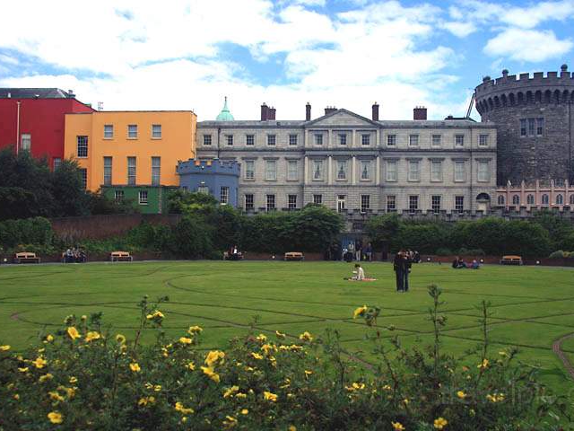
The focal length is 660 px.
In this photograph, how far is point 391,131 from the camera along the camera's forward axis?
239ft

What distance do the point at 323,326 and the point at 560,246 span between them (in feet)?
138

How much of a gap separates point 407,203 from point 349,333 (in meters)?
61.5

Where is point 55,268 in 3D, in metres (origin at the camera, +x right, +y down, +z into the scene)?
(-11.78, 2.67, 33.57)

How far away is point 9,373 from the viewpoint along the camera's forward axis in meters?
6.56

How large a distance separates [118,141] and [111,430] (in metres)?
66.4

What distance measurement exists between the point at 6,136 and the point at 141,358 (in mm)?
65813

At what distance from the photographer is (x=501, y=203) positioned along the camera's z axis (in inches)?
2893

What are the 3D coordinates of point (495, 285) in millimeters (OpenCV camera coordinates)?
(8127, 2709, 25464)

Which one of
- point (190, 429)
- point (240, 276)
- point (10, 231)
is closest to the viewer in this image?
point (190, 429)

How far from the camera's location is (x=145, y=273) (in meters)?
30.0

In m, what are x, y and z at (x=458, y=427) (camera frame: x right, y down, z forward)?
(1.50, 1.86, 5.73)

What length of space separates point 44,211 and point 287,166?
106 feet

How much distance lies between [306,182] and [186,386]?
6697cm

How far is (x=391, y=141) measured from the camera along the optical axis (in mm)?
72881

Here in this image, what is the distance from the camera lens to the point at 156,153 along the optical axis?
227 feet

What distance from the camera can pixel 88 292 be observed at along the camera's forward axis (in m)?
20.3

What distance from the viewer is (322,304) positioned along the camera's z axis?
1752 cm

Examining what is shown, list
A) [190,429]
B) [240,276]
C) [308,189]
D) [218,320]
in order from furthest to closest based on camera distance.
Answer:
[308,189] > [240,276] > [218,320] > [190,429]

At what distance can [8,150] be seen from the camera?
48152mm

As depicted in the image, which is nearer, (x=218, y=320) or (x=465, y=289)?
(x=218, y=320)

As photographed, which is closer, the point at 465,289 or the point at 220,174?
the point at 465,289

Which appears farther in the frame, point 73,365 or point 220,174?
point 220,174
